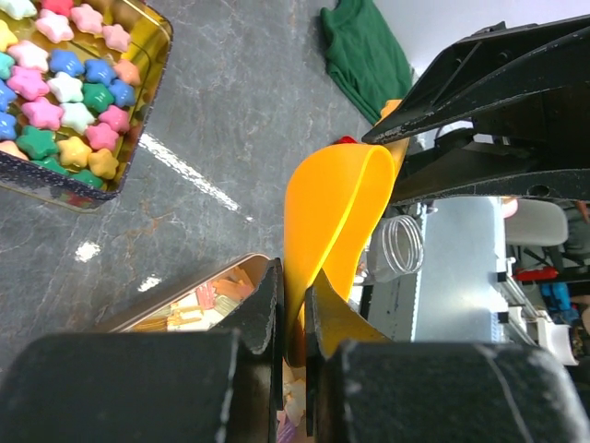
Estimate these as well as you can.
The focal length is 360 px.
from the fingertips, is the glossy yellow-orange scoop at 338,191 under 80mm away
(1) No
(2) Yes
2
Exercise: find the lateral displacement from the fingertips to the tray at 150,29.
(1) right by 129mm
(2) left by 129mm
2
Distance the end effector must still advance to draw level with the tray at 150,29?
(1) 712mm
(2) 149mm
(3) 422mm
(4) 251mm
4
